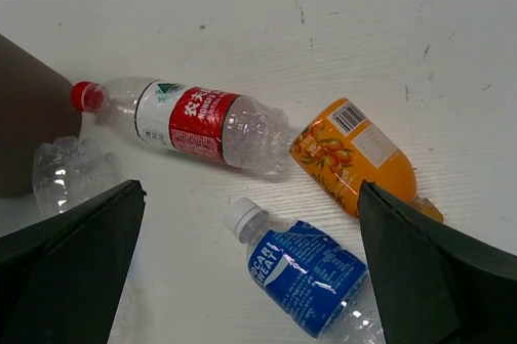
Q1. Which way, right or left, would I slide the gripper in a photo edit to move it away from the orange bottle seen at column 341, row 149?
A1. left

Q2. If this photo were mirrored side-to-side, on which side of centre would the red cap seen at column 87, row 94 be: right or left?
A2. right

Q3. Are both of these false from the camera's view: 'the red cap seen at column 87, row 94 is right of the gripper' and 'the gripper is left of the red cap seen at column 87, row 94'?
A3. yes

